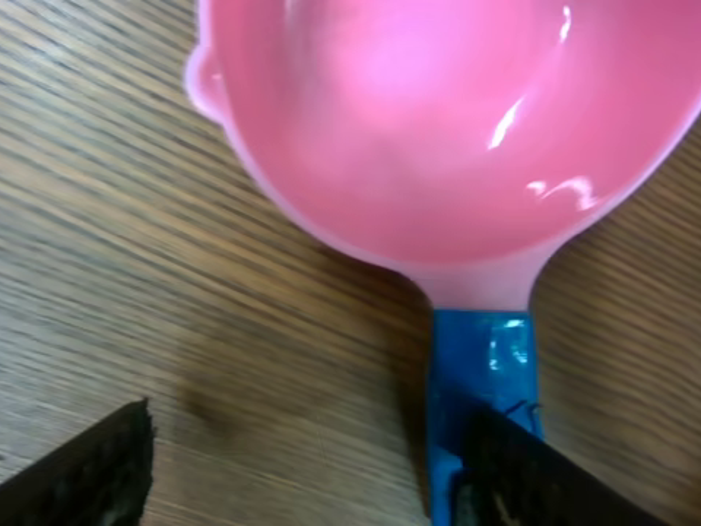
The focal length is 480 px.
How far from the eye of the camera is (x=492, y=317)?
9.9 cm

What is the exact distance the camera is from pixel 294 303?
0.350ft

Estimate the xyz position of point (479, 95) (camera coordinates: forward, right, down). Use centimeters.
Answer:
(9.8, 2.6, -3.4)

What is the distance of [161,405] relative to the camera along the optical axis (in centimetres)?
10.6

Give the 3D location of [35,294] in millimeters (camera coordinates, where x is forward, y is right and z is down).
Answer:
(97, -68, 7)

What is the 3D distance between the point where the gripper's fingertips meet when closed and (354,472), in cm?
2.9

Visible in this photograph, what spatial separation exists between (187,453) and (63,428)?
0.029 m

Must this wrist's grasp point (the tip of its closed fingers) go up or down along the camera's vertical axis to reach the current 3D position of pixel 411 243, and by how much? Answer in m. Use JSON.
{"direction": "up", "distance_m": 0.038}

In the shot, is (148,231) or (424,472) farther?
(424,472)

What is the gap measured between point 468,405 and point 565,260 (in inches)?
1.71

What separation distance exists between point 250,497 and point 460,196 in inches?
3.37

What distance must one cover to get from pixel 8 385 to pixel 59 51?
72mm

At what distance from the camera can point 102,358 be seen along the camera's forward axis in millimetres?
102

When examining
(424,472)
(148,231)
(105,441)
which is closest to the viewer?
(105,441)

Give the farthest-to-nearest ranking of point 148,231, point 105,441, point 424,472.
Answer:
point 424,472 > point 148,231 > point 105,441

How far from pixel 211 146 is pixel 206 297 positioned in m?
0.033

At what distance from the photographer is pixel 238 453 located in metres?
0.110

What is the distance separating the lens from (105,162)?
0.095m

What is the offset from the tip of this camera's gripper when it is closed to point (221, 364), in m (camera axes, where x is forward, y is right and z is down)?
(0.011, -0.022, -0.011)

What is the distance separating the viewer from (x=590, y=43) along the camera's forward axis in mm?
94

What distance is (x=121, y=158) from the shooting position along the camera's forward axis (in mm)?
96

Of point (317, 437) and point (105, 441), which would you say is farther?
point (317, 437)

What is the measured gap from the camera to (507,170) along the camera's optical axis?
0.318 feet

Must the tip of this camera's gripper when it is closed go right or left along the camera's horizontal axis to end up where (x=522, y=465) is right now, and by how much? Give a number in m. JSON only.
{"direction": "right", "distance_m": 0.035}

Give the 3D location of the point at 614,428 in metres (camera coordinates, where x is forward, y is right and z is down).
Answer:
(0.127, 0.068, 0.043)
